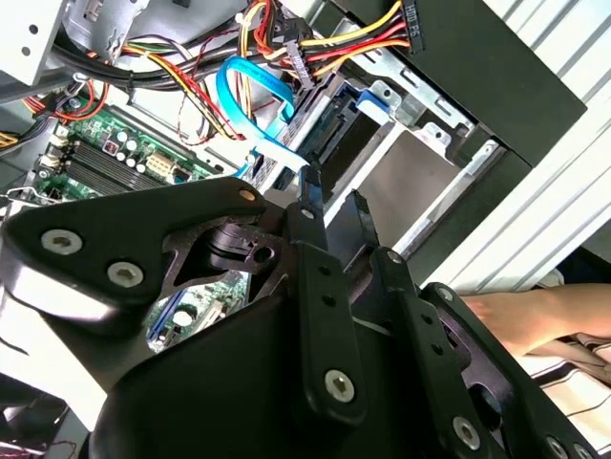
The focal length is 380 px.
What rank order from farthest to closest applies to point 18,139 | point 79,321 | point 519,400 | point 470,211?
1. point 18,139
2. point 470,211
3. point 519,400
4. point 79,321

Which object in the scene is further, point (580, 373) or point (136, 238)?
point (580, 373)

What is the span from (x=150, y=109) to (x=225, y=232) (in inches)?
10.32

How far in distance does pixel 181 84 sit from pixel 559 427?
257 mm

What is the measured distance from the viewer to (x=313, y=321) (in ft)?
0.246

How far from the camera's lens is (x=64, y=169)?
0.317 m

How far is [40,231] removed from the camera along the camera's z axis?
0.067 metres

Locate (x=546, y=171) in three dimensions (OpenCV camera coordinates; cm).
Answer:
(25.0, -5.8, 38.6)

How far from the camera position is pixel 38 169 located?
323 mm

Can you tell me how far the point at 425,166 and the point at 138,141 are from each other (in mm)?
233

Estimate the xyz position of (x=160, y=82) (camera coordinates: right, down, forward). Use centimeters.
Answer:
(-10.2, -10.3, 26.7)

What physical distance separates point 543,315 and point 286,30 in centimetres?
44.2

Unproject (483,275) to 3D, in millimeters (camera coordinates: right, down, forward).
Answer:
(210, 57, 441)

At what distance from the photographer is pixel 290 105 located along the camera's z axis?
9.19 inches

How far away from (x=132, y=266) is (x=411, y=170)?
0.781 ft

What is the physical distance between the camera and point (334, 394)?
0.063 meters

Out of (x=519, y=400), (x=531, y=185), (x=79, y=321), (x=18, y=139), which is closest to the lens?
(x=79, y=321)

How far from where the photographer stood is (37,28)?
154mm

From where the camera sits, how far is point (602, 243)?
0.947 m

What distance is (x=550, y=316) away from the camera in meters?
0.438

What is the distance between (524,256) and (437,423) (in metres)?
0.433

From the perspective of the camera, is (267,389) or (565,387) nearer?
(267,389)

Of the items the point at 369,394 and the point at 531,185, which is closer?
the point at 369,394
